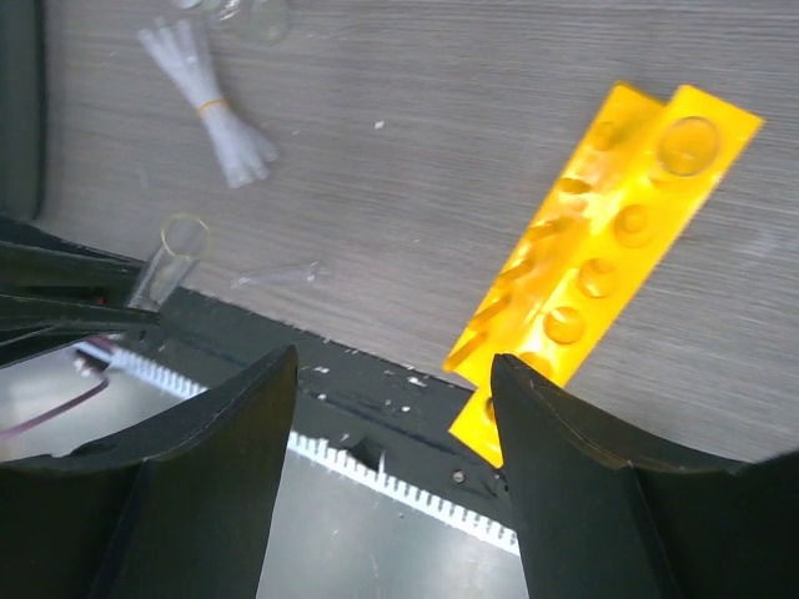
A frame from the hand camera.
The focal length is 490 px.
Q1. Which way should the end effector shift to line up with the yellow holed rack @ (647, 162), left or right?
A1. right

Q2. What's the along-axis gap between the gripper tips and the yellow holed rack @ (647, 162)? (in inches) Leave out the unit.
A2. 4.8

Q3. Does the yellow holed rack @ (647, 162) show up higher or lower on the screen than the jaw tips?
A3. higher

